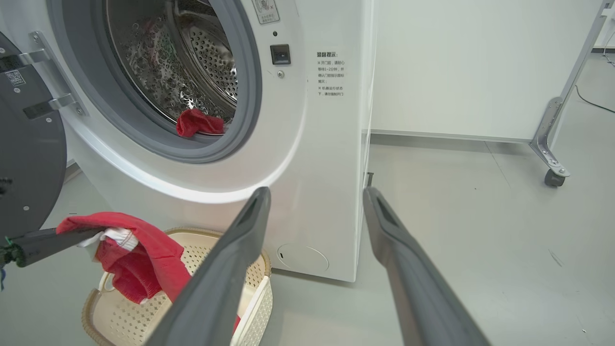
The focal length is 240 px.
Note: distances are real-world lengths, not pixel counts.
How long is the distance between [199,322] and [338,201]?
313 mm

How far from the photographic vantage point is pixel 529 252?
1.735 feet

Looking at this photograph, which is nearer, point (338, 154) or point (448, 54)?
point (338, 154)

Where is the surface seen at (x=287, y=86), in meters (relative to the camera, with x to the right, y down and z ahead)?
(-0.023, -0.125, 0.285)

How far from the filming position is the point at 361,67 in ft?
0.798

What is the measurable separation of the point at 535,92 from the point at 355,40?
0.802 meters

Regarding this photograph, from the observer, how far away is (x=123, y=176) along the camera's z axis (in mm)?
450

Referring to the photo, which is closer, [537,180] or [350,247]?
[350,247]

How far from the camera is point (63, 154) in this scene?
0.384 meters

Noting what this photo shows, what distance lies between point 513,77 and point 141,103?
97.1 cm

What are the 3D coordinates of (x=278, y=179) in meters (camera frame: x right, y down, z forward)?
(-0.043, -0.016, 0.359)

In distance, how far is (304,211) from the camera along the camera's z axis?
390mm

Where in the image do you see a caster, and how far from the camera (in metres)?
[550, 176], 0.679 metres

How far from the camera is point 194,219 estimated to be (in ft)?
1.573

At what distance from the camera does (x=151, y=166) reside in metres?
0.437

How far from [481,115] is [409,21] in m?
0.381

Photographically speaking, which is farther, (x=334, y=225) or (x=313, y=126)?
(x=334, y=225)

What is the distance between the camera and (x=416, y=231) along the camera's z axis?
61.6cm
